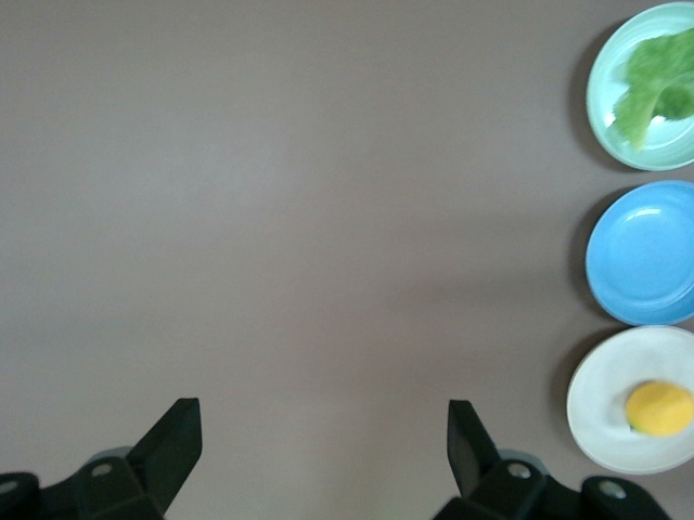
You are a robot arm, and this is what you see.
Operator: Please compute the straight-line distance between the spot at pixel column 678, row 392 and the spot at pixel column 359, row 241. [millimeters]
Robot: Roughly 486 mm.
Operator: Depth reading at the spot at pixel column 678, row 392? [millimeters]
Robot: Roughly 573 mm.
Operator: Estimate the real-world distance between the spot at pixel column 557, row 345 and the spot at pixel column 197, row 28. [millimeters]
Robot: Roughly 663 mm.
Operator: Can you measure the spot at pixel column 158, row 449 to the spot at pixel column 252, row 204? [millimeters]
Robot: Roughly 491 mm.
